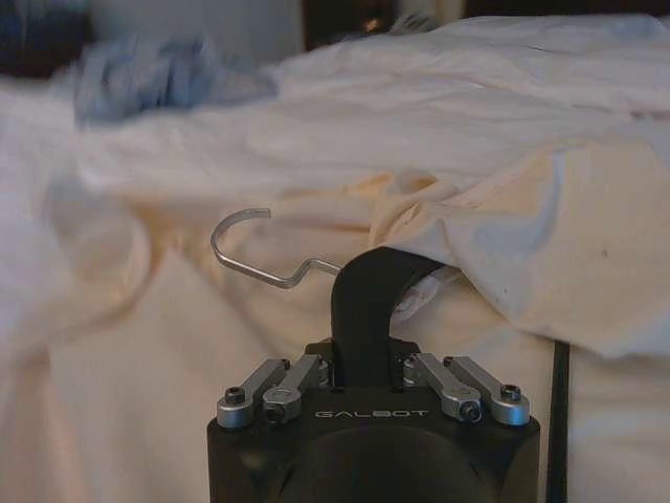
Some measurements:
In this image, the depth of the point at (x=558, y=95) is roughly 71 centimetres.
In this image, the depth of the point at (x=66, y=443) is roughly 18 centimetres.
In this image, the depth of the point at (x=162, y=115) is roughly 75 centimetres.
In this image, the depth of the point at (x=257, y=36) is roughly 323 centimetres.
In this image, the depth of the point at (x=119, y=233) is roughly 28 centimetres.
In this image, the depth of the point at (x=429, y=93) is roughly 77 centimetres.
